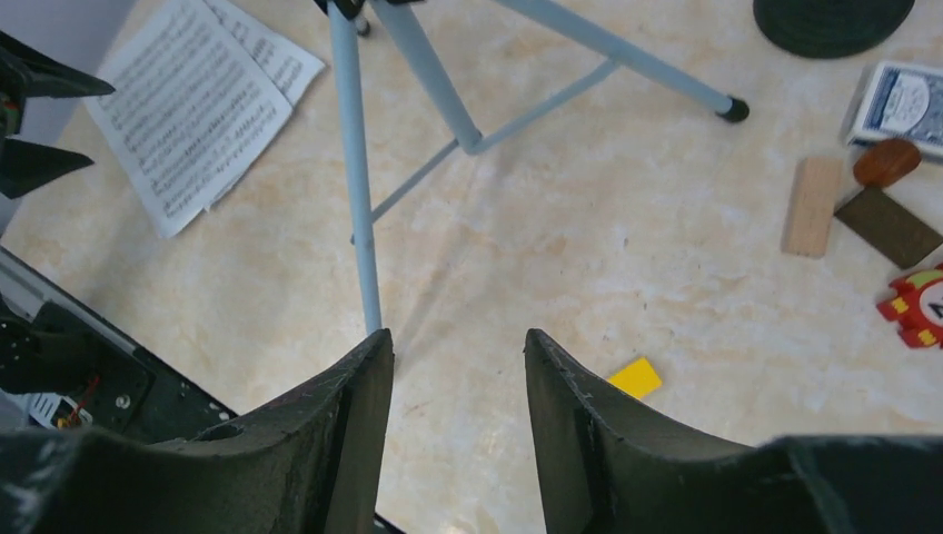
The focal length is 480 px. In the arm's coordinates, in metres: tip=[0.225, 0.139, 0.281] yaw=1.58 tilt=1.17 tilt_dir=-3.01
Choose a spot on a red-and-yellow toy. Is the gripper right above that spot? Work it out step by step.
Red-and-yellow toy: pixel (914, 308)
Going straight down, the gripper lands at: (550, 381)
Offset right in the picture ≈ 0.253 m
Offset up in the picture ≈ 0.044 m
Picture right, in the arm's axes = (cos(yaw), sin(yaw)) = (cos(1.58), sin(1.58)) = (-0.009, 1.000)
Picture up, in the arm's axes = (-sin(yaw), cos(yaw)) = (-1.000, -0.009)
Move = offset right × picture right + offset up × picture up = 0.253 × (-0.009, 1.000) + 0.044 × (-1.000, -0.009) = (-0.046, 0.253) m
Target = tip + move = (0.225, 0.139) + (-0.046, 0.253) = (0.179, 0.392) m
Length of the move = √((-0.046)² + 0.253²) = 0.257 m
Lined up (within 0.02 m)? 0.257 ≥ 0.02, so no
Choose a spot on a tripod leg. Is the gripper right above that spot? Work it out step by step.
Tripod leg: pixel (341, 27)
Going straight down, the gripper lands at: (550, 381)
Offset right in the picture ≈ -0.069 m
Offset up in the picture ≈ 0.158 m
Picture right, in the arm's axes = (cos(yaw), sin(yaw)) = (cos(1.58), sin(1.58)) = (-0.009, 1.000)
Picture up, in the arm's axes = (-sin(yaw), cos(yaw)) = (-1.000, -0.009)
Move = offset right × picture right + offset up × picture up = -0.069 × (-0.009, 1.000) + 0.158 × (-1.000, -0.009) = (-0.157, -0.070) m
Target = tip + move = (0.225, 0.139) + (-0.157, -0.070) = (0.068, 0.069) m
Length of the move = √((-0.157)² + (-0.070)²) = 0.172 m
Lined up (within 0.02 m)? 0.172 ≥ 0.02, so no
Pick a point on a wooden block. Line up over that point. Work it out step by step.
Wooden block: pixel (820, 169)
Going straight down, the gripper lands at: (550, 381)
Offset right in the picture ≈ 0.216 m
Offset up in the picture ≈ 0.154 m
Picture right, in the arm's axes = (cos(yaw), sin(yaw)) = (cos(1.58), sin(1.58)) = (-0.009, 1.000)
Picture up, in the arm's axes = (-sin(yaw), cos(yaw)) = (-1.000, -0.009)
Move = offset right × picture right + offset up × picture up = 0.216 × (-0.009, 1.000) + 0.154 × (-1.000, -0.009) = (-0.156, 0.215) m
Target = tip + move = (0.225, 0.139) + (-0.156, 0.215) = (0.069, 0.354) m
Length of the move = √((-0.156)² + 0.215²) = 0.266 m
Lined up already (within 0.02 m)? 0.266 ≥ 0.02, so no
